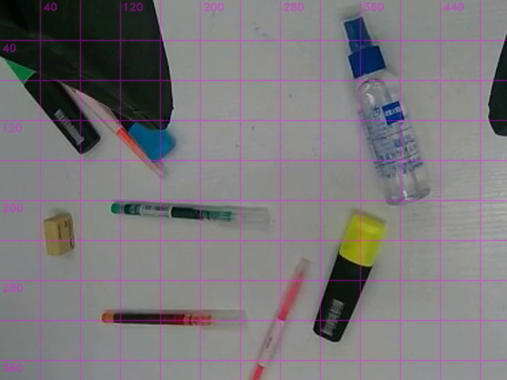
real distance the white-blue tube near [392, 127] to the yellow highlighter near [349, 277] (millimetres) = 120
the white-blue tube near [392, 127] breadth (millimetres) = 29
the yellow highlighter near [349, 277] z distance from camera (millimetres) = 394
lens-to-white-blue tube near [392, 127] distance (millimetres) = 346
